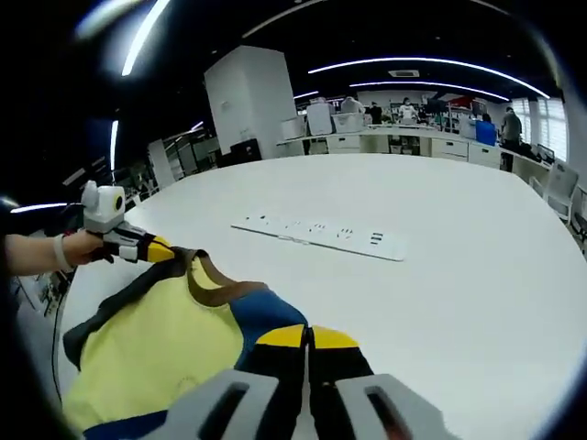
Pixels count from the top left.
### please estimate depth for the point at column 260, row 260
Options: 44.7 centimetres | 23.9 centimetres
23.9 centimetres

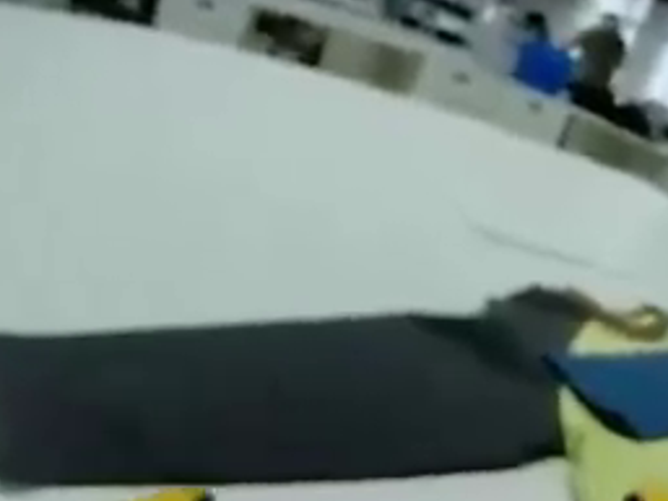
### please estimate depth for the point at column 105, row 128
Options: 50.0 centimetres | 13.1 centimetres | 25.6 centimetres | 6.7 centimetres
50.0 centimetres

